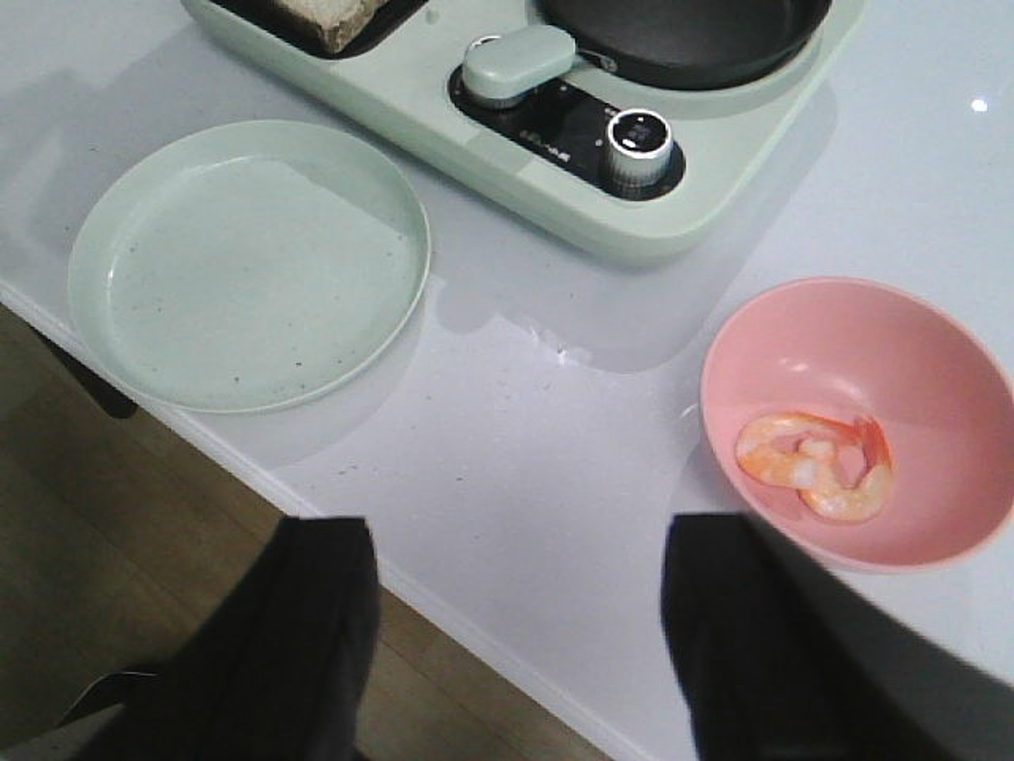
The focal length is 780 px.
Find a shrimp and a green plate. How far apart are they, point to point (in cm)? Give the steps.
Shrimp: at (835, 500), depth ≈ 35.9 cm
Green plate: at (247, 268), depth ≈ 42.4 cm
Offset across the image ≈ 31.2 cm
Depth offset = 42.4 − 35.9 = 6.5 cm
Straight-line distance = √(offset across the image² + depth offset²) = √(31.2² + 6.5²) = 31.9 cm
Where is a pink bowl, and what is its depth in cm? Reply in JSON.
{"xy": [835, 347], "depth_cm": 37.9}
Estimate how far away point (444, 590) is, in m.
0.351
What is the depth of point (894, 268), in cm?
43.7
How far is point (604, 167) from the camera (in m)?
0.384
